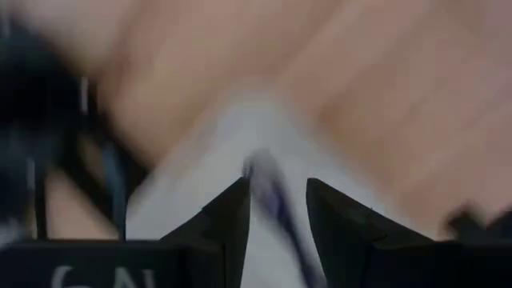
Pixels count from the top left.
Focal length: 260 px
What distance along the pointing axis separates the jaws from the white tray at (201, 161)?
approx. 5.0 in
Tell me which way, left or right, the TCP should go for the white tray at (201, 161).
left
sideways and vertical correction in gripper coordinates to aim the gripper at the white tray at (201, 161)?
left 2.5 in, down 1.6 in
